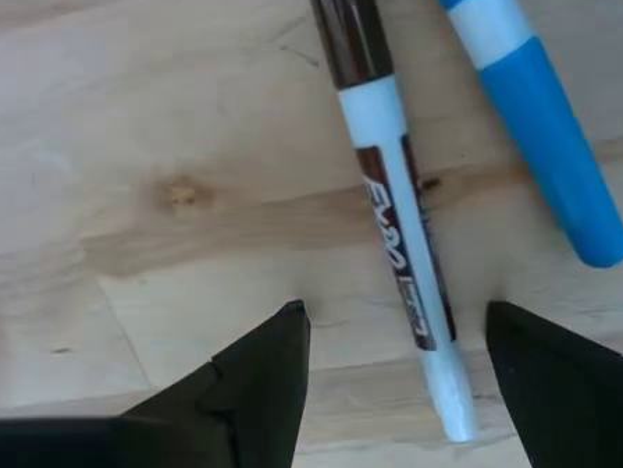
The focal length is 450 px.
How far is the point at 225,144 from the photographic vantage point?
3.92 inches

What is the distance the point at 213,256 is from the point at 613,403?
0.087m

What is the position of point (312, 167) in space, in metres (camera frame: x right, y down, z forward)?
(0.000, -0.014, 0.097)

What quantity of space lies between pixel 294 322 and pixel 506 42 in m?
0.065

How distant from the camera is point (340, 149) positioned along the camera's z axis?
0.094 meters

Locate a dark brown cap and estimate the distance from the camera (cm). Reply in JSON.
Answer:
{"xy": [352, 36], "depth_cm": 7.9}

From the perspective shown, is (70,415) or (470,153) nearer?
(470,153)

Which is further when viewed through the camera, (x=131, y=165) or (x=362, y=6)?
(x=131, y=165)

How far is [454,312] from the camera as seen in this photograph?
103 mm

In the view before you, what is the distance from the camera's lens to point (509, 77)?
0.247 feet

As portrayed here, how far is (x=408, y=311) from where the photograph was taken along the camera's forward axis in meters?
0.098

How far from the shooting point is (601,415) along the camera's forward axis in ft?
0.199

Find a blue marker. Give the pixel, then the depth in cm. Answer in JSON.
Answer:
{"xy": [538, 137], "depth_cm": 7.8}

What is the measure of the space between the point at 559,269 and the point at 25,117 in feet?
0.410

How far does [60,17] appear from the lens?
9.7 centimetres

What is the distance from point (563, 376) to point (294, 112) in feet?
0.229

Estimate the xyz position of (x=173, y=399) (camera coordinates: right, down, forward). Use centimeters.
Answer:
(-1.9, 2.3, 6.4)

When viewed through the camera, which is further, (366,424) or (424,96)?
(366,424)

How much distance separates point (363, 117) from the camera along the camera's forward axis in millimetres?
83
